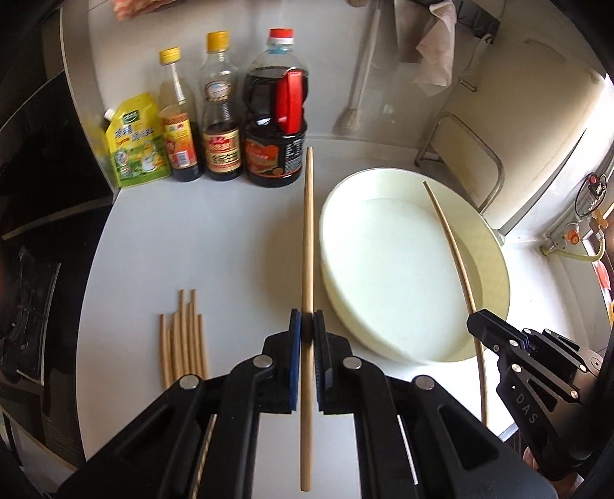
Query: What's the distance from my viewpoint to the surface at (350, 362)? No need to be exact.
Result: around 0.08m
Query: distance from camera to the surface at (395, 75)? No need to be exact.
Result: around 0.32m
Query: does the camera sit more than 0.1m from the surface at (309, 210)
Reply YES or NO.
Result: YES
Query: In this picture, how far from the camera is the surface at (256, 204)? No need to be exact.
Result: around 0.37m
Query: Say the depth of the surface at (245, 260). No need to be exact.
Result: around 0.31m
